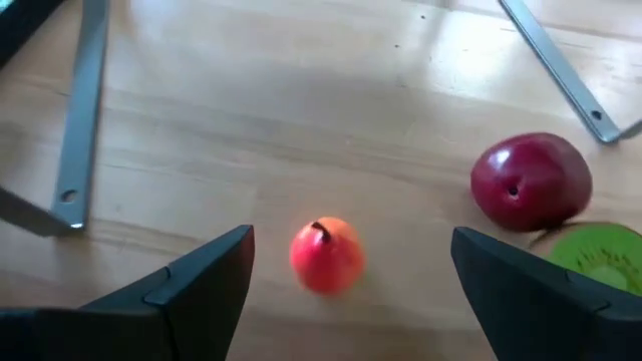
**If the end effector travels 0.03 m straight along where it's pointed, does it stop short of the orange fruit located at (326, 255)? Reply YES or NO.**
NO

